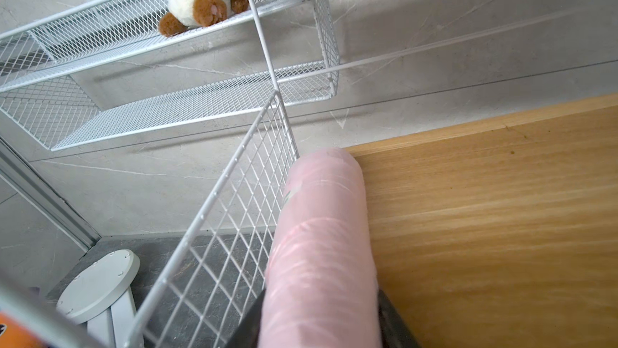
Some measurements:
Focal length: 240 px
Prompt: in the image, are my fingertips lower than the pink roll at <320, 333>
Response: No.

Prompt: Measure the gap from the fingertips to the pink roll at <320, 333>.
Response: 1.3 inches, roughly.

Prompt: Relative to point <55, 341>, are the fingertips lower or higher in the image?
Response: The fingertips are higher in the image.

